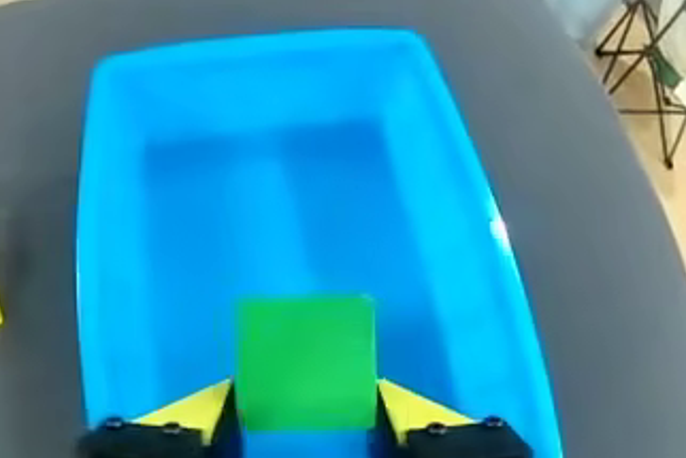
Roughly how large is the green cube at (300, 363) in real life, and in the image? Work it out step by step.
Real span: about 3.6 cm
Edge pixels: (237, 365), (375, 362)
Span in the image = sqrt((375 - 237)^2 + (365 - 362)^2) = 138 px
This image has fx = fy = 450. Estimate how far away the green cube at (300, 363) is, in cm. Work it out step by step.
Distance = focal length * real span / span in the image = 450 * 3.6 / 138 = 11.7 cm
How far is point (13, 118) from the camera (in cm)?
25.9
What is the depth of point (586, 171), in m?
0.292
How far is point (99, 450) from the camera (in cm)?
8.0
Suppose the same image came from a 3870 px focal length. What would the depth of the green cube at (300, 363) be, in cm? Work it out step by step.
Distance = focal length * real span / span in the image = 3870 * 3.6 / 138 = 101.0 cm
